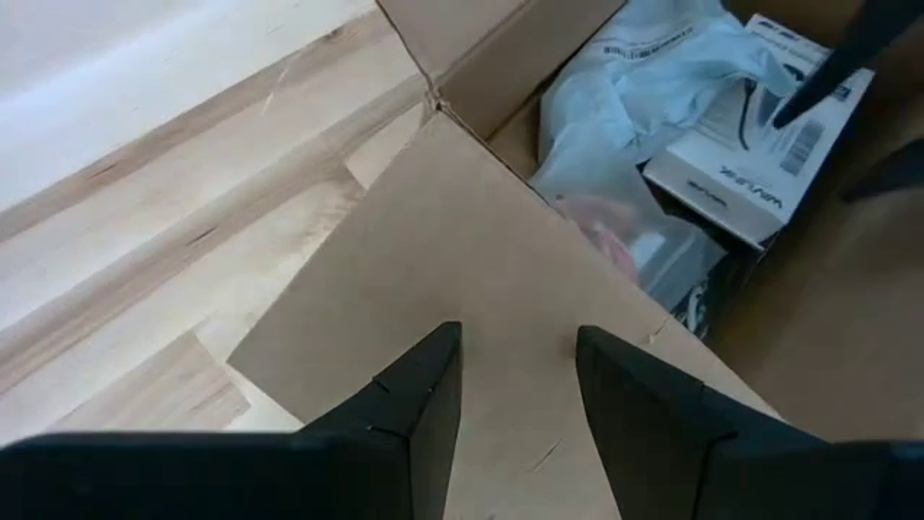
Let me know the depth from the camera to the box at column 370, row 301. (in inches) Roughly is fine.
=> 5 inches
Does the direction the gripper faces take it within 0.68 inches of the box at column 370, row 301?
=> no
